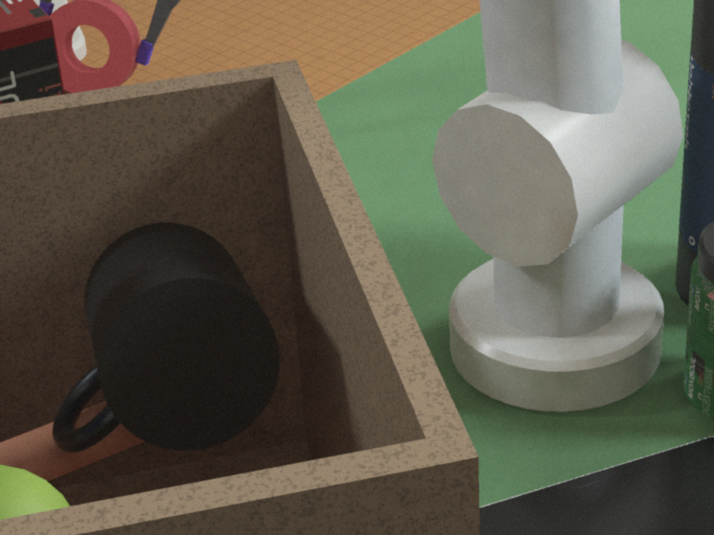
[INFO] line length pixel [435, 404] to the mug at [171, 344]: 171 mm
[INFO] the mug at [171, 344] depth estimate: 688 mm
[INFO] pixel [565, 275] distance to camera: 870 mm
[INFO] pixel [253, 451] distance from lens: 876 mm
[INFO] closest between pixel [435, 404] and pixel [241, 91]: pixel [435, 404]
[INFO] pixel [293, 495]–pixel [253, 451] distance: 358 mm
